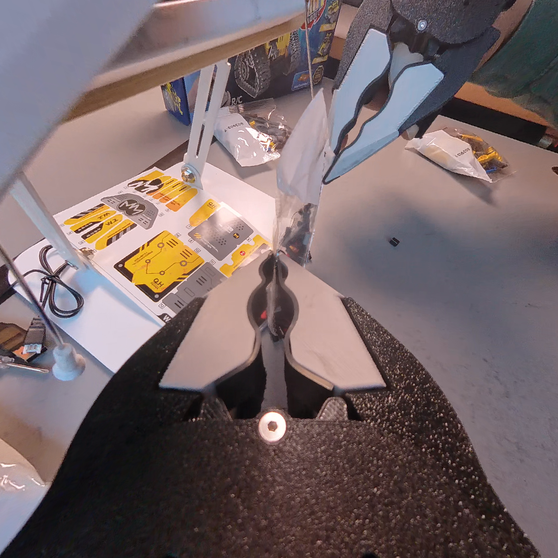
**distance camera point (429, 80)**
16.3 centimeters.

**distance camera point (251, 254)**
23.2 centimeters.

**distance camera point (89, 327)**
17.7 centimeters.

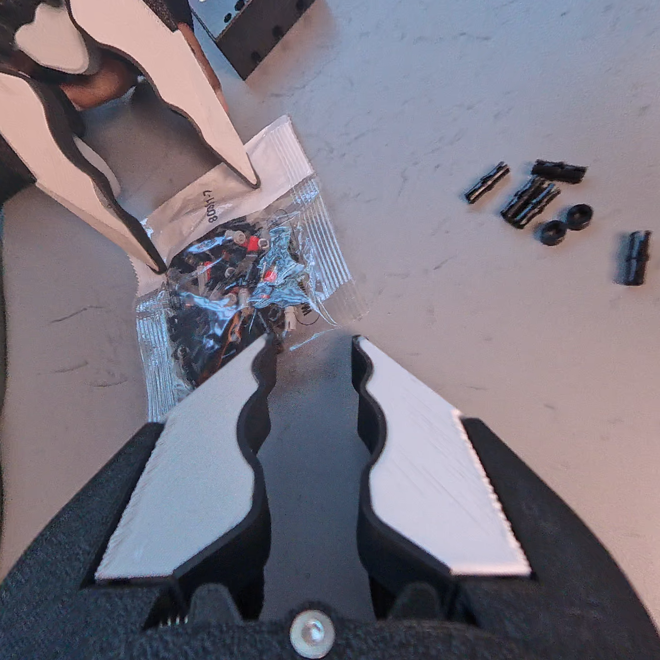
**distance camera point (290, 205)**
19.8 centimeters.

**distance camera point (77, 155)**
20.0 centimeters.

**distance camera point (459, 338)**
14.7 centimeters.

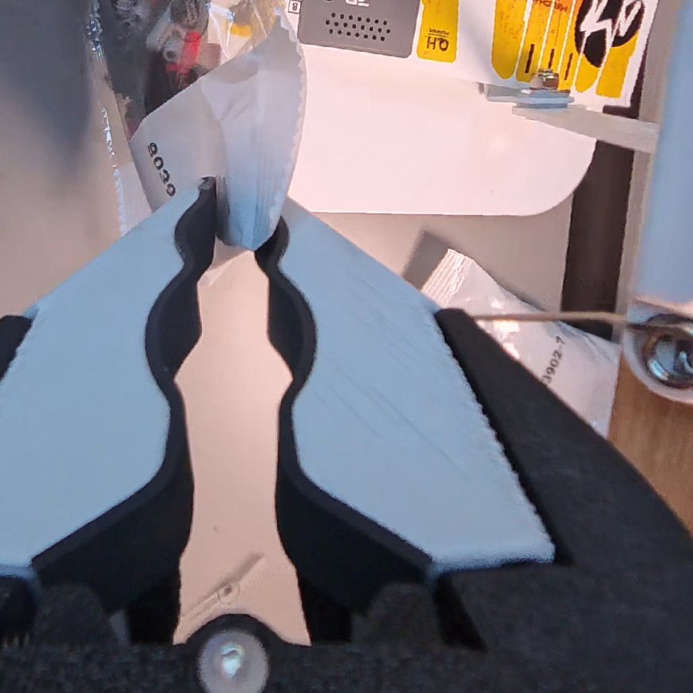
**distance camera point (342, 98)**
23.3 centimeters.

**distance camera point (634, 527)**
7.6 centimeters.

**distance camera point (366, 92)**
23.5 centimeters.

